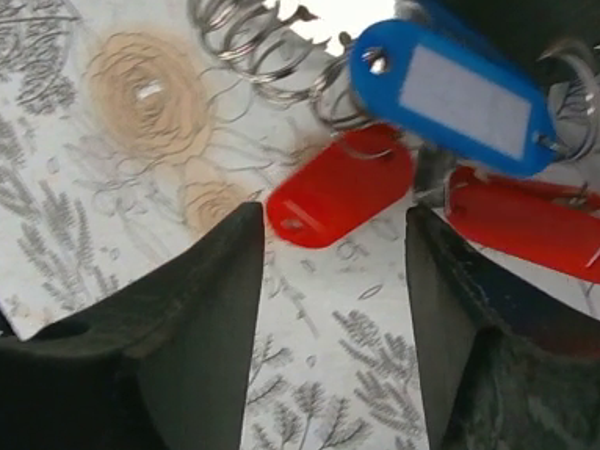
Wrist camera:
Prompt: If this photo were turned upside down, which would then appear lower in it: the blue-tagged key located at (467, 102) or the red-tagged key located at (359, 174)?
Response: The blue-tagged key

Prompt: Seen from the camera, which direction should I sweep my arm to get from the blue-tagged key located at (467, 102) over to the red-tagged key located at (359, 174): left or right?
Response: Left

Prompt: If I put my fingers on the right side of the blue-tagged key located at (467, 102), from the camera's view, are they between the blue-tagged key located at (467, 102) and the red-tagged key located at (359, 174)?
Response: No

